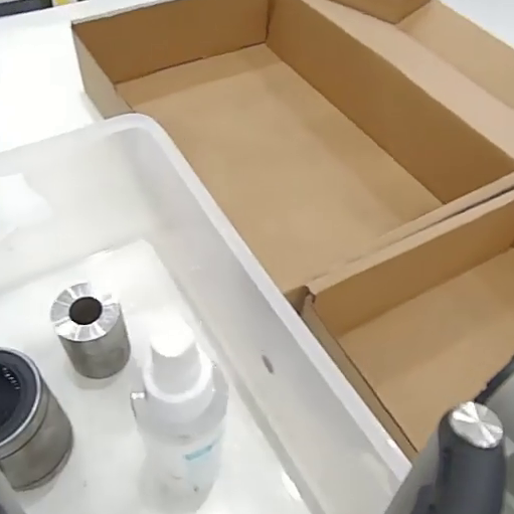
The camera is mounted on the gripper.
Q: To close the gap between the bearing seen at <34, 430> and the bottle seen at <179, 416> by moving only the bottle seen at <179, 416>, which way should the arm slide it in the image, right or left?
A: left
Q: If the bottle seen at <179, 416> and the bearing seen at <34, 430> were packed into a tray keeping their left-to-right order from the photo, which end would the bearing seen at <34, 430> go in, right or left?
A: left
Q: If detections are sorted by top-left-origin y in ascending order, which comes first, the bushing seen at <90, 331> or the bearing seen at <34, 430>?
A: the bushing
